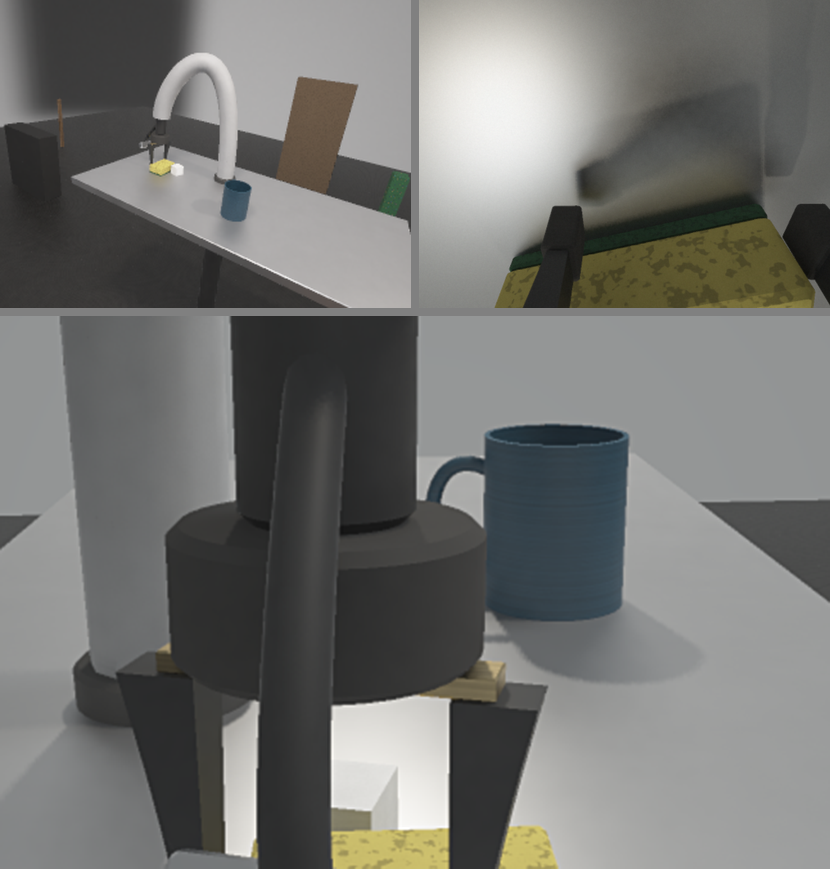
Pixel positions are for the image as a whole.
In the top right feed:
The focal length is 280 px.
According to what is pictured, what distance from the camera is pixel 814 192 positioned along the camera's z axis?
0.096m

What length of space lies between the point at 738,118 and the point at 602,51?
0.139 ft

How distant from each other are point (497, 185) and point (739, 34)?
0.271ft

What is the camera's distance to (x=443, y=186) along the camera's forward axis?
92mm

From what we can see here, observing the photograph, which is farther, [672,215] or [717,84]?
[672,215]

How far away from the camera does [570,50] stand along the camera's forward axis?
2.79 inches

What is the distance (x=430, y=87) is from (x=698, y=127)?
0.242 ft

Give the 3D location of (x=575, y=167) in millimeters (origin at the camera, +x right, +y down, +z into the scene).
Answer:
(-16, 4, 89)

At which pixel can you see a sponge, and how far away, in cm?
[677,286], 8.0 cm

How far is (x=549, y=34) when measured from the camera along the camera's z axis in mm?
69

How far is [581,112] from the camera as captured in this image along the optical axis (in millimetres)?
80

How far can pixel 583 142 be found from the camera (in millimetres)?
84

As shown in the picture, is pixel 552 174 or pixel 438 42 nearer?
pixel 438 42

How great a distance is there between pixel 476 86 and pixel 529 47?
18mm

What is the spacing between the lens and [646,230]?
0.330ft

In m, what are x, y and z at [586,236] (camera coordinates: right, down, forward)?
(-0.014, 0.031, 0.105)

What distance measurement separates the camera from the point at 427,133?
82mm
